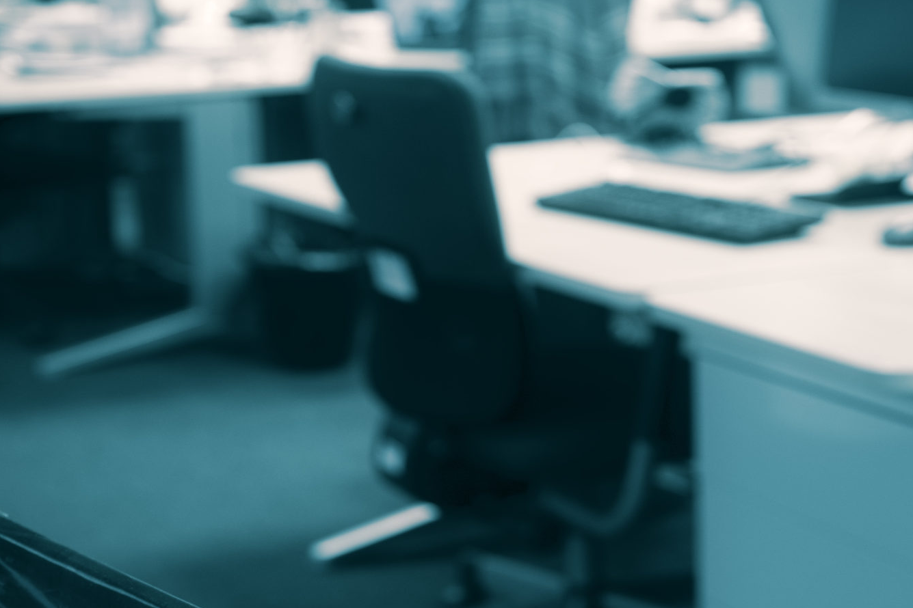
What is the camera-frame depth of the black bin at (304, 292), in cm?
402.0
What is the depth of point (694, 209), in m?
2.05
